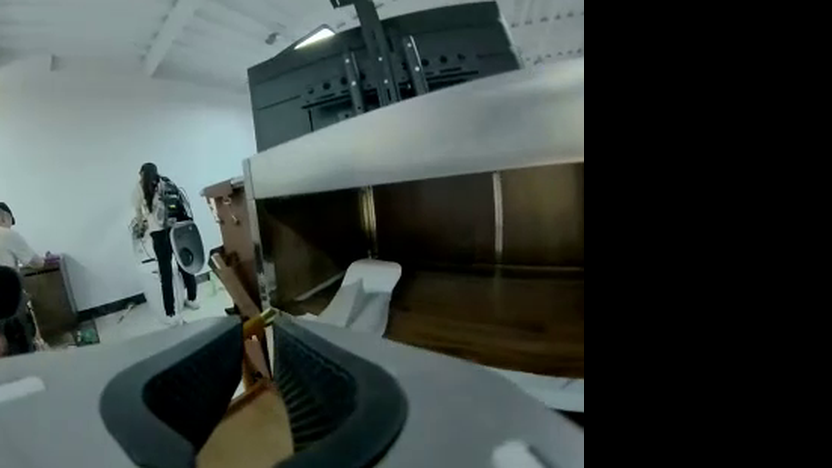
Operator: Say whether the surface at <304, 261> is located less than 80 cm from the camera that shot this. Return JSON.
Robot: {"result": true}
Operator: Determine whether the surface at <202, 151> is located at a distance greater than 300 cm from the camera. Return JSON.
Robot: {"result": false}
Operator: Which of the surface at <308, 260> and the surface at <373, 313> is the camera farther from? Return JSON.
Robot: {"result": "surface at <308, 260>"}
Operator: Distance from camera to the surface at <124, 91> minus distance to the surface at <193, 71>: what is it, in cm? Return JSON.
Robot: {"result_cm": -52.5}
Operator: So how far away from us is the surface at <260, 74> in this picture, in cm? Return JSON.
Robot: {"result_cm": 90.5}
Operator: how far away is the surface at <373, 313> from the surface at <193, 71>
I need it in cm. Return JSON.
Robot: {"result_cm": 319.2}
